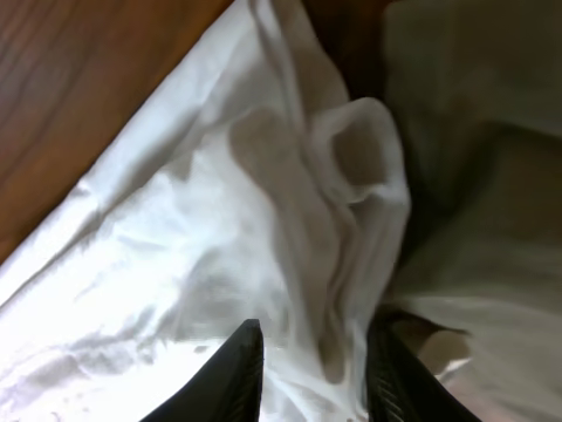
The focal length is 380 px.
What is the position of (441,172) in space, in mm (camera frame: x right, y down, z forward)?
(48, -11, 110)

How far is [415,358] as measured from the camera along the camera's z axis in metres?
0.071

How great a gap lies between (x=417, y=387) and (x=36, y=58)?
0.194 meters

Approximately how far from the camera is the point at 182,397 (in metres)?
0.060

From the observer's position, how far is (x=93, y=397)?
230mm

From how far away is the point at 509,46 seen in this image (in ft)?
0.304

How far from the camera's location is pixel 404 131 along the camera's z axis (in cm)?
11.1

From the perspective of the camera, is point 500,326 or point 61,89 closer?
point 500,326

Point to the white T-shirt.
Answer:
[179, 258]

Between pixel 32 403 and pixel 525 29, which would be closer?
pixel 525 29

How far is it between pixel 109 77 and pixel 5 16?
2.18 inches

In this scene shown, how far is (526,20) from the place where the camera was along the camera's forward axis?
0.293 ft

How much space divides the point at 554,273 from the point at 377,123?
2.54 inches

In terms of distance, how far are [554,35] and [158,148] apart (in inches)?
5.13

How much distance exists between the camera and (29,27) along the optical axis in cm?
16.6

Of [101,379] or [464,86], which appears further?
[101,379]

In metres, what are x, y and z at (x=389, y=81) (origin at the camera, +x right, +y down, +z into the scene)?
(0.033, -0.039, 0.111)

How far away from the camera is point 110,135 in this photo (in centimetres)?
17.3
